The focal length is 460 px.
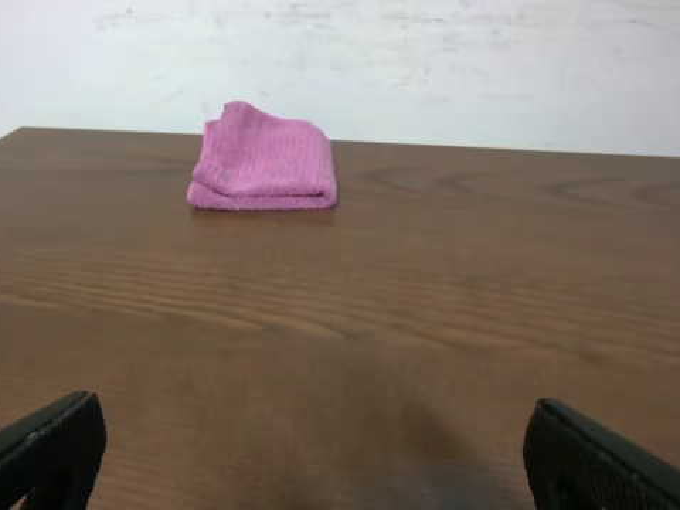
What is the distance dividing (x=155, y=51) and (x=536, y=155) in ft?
1.729

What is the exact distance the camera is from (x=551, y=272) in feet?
1.298

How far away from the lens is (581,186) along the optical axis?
0.524 m

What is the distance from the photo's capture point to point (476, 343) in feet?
1.078

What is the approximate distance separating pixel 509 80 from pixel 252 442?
0.535 metres

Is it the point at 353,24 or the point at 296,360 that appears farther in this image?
the point at 353,24

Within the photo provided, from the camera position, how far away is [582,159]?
0.580 meters

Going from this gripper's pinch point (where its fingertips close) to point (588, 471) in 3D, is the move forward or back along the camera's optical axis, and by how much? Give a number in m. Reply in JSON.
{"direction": "back", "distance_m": 0.018}

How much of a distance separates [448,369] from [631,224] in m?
0.277

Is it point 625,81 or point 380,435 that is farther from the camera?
point 625,81

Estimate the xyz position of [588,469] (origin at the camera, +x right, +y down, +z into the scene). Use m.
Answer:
(0.040, 0.035, 0.077)

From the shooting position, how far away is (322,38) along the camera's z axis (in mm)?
591

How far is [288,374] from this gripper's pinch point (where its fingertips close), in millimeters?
213

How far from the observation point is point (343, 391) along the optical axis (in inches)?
11.50

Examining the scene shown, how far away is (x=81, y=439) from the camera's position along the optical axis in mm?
85

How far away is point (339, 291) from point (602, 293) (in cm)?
20.8

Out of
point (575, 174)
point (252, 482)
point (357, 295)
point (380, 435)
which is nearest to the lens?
point (252, 482)

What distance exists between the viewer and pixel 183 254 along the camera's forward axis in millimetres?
406

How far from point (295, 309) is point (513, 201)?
274mm

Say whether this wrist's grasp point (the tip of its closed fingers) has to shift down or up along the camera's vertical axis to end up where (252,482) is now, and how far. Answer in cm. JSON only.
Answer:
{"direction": "down", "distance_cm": 8.8}

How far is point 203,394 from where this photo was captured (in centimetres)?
28.6

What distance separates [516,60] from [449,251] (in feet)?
1.019

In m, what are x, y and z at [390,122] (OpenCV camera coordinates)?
(0.068, -0.182, 0.638)

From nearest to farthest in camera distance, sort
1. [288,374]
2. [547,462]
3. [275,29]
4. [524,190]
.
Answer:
[547,462] → [288,374] → [524,190] → [275,29]

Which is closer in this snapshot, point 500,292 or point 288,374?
point 288,374

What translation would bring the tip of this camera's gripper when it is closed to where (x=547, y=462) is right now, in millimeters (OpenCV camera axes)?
(47, 6, -5)

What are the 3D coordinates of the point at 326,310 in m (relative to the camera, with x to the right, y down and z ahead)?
(-0.011, 0.043, 0.352)
